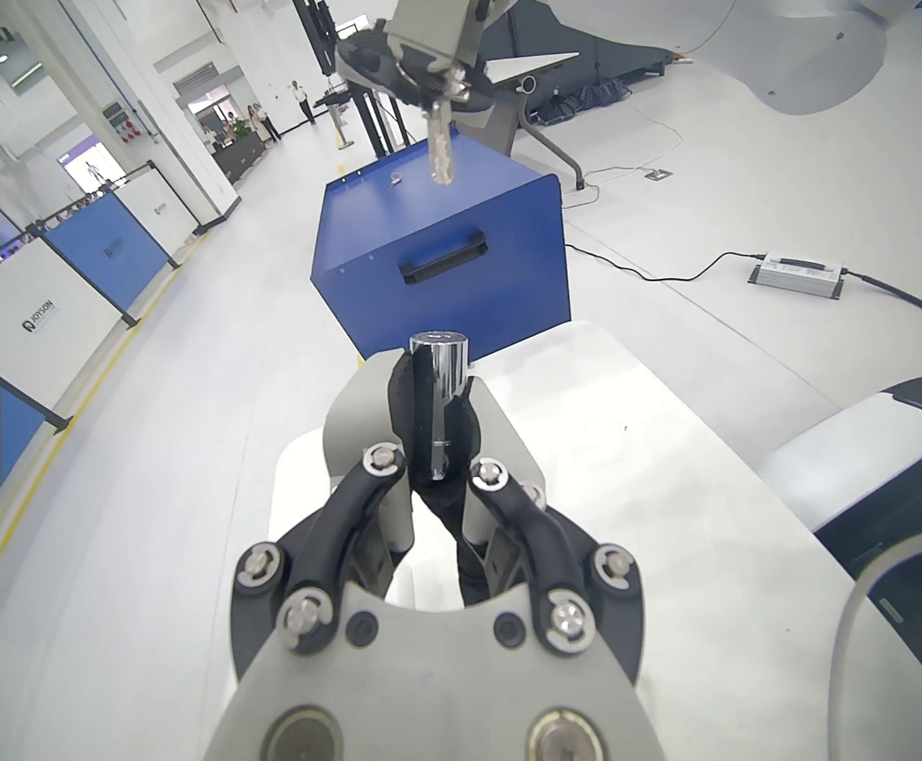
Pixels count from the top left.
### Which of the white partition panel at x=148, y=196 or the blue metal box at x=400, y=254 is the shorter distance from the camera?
The blue metal box

